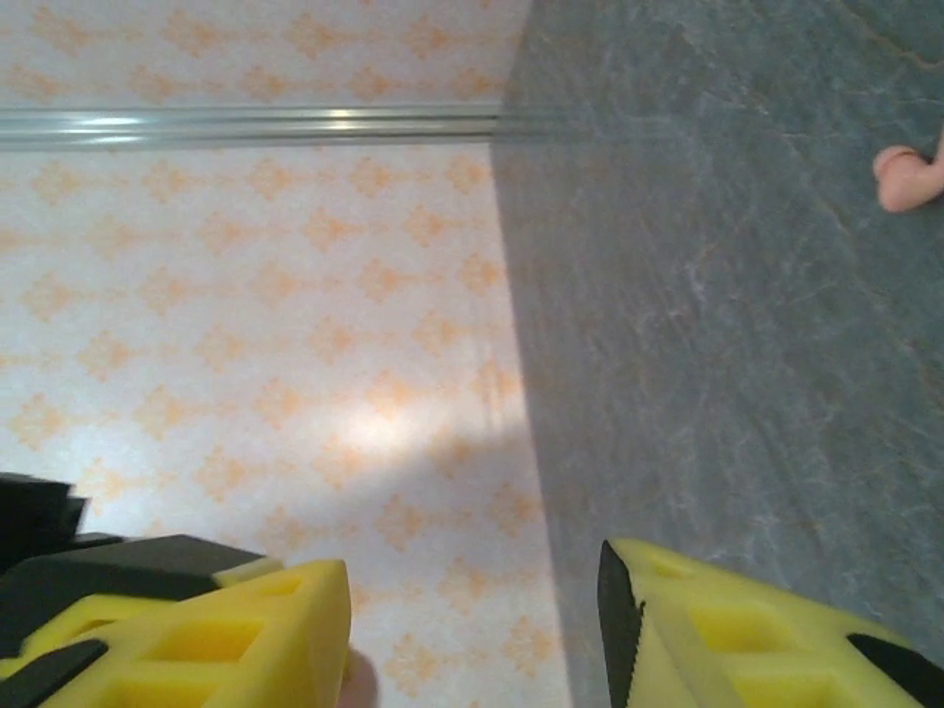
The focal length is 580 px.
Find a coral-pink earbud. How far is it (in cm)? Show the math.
Pixel: (909, 183)
Edge pixels: (906, 147), (920, 204)
Span in the image = √((920 - 906)² + (204 - 147)²) = 59 px
True span ≈ 1.9 cm
Depth = focal length × true span / span in the image = 580 × 1.9 / 59 = 18.7 cm
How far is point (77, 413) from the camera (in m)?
0.619
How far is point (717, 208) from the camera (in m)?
0.291
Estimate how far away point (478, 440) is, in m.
0.667
